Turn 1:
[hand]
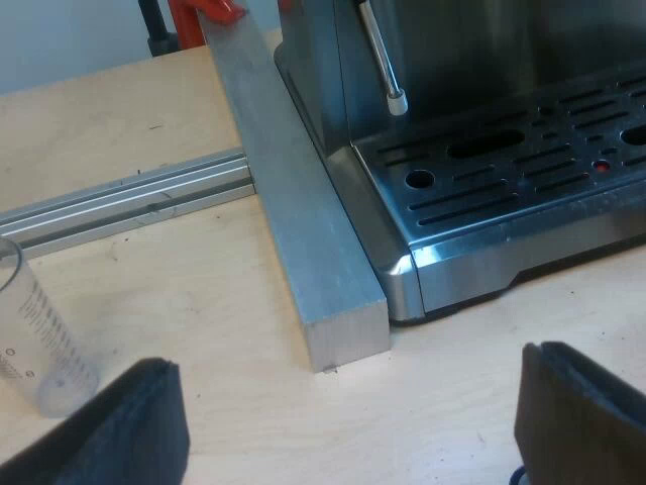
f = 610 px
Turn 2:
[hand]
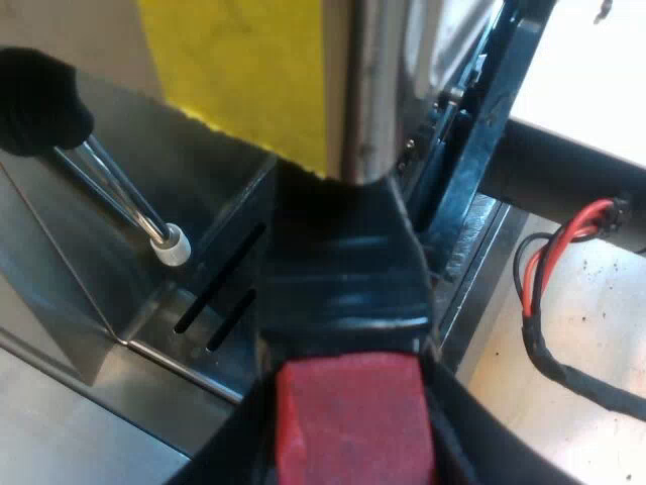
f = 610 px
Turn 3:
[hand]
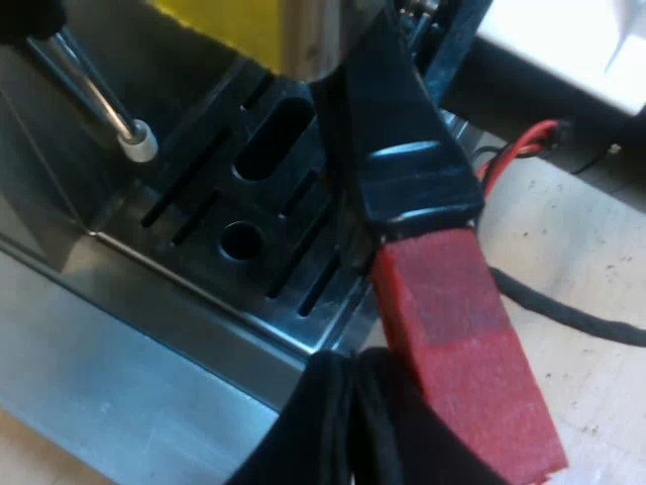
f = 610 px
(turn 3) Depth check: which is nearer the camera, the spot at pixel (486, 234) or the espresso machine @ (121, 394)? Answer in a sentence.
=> Between the spot at pixel (486, 234) and the espresso machine @ (121, 394), the lens is nearest to the espresso machine @ (121, 394).
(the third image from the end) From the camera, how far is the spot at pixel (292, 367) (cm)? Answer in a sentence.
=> Measured from the camera, the spot at pixel (292, 367) is 38.4 cm away.
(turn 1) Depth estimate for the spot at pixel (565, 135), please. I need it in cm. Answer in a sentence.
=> The estimated depth of the spot at pixel (565, 135) from the camera is 41.8 cm.
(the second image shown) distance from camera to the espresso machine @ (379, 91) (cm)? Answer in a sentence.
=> The estimated depth of the espresso machine @ (379, 91) from the camera is 7.0 cm.
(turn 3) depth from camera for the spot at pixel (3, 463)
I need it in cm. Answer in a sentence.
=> The spot at pixel (3, 463) appears at a camera distance of 26.9 cm.
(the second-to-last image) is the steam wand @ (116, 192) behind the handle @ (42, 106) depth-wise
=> yes
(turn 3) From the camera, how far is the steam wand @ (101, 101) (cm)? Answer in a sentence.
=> The steam wand @ (101, 101) appears at a camera distance of 22.2 cm.
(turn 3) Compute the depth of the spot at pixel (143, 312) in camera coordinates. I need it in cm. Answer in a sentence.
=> The z-distance from the camera to the spot at pixel (143, 312) is 25.2 cm.
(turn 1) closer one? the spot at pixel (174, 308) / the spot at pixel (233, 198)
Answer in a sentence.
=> When the spot at pixel (174, 308) and the spot at pixel (233, 198) are compared by distance to the camera, the closer is the spot at pixel (174, 308).
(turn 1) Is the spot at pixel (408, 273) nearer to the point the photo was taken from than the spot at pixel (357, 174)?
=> yes
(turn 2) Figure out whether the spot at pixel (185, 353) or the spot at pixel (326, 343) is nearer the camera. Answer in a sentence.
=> Of the spot at pixel (185, 353) and the spot at pixel (326, 343), the one nearer the lens is the spot at pixel (326, 343).
